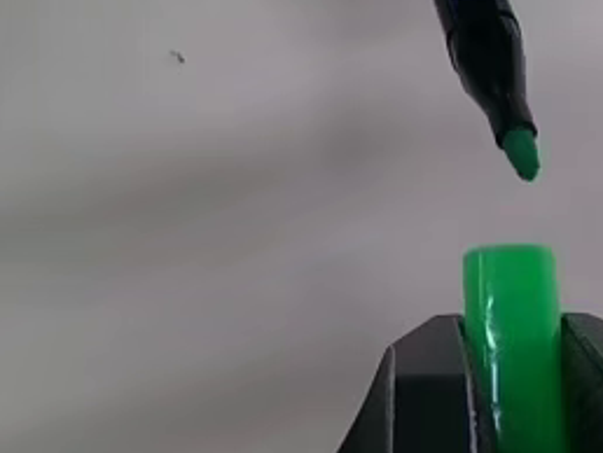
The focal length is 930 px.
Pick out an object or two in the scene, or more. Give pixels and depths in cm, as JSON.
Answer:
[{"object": "cap", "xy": [515, 353], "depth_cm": 9.1}]

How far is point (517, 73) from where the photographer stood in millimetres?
138

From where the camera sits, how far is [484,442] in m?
0.070

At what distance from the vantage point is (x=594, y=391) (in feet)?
0.250

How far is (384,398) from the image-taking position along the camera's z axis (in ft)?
0.248

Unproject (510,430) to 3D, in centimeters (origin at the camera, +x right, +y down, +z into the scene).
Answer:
(2.0, 2.0, 8.7)

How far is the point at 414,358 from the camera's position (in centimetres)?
8.2

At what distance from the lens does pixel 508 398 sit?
89 millimetres

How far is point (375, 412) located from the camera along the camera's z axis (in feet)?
0.244

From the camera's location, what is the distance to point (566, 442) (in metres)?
0.086

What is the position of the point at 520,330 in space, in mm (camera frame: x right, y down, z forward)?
(22, 11, 92)
